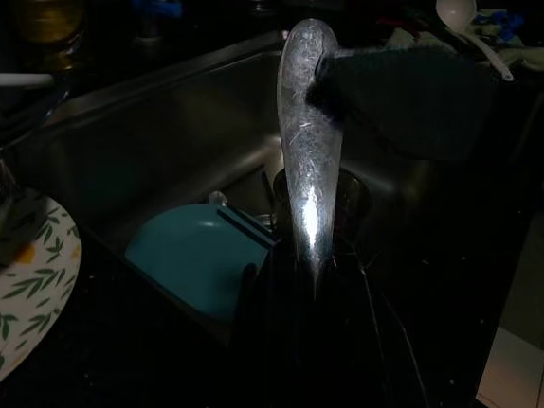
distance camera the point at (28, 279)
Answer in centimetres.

It's 22.7 centimetres away.

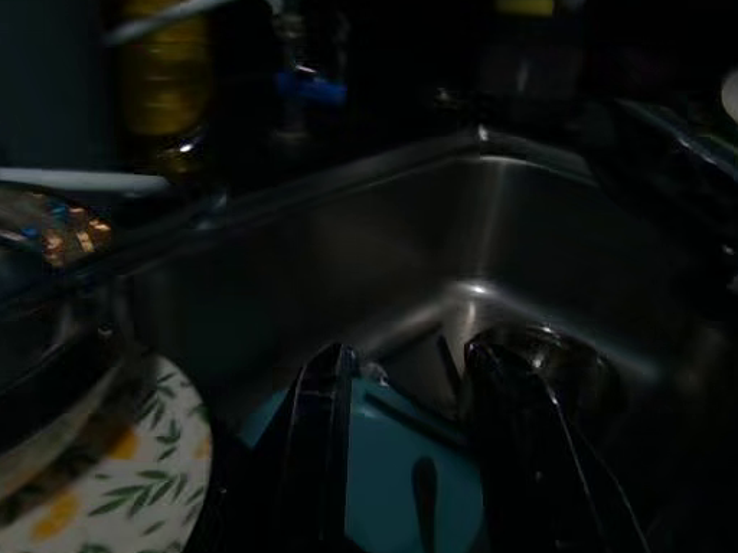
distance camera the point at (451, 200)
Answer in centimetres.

It's 64.1 centimetres away.

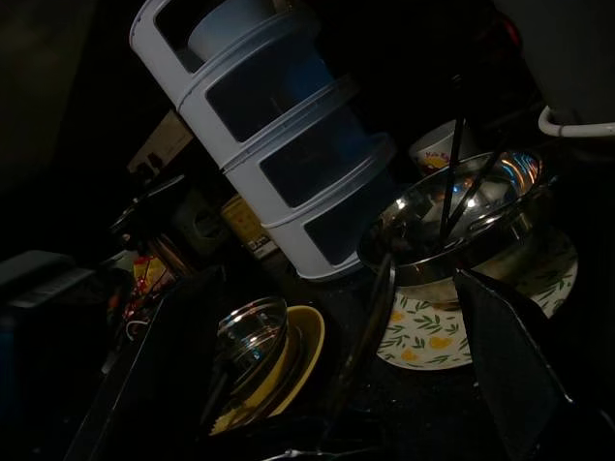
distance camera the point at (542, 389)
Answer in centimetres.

It's 6.7 centimetres away.

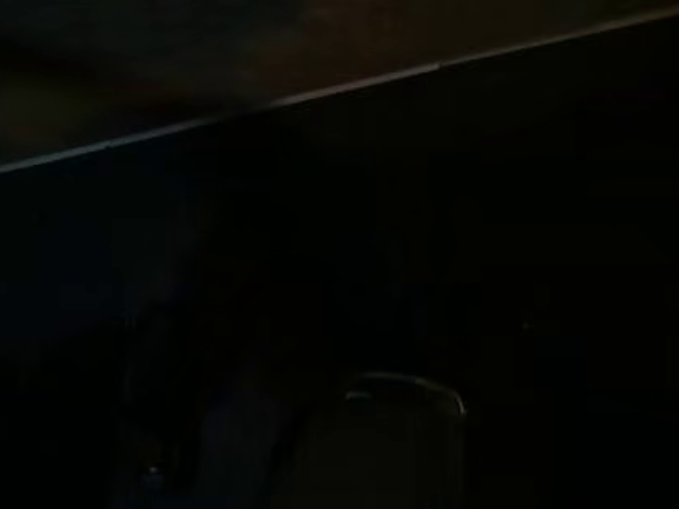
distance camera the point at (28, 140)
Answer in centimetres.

It's 57.8 centimetres away.

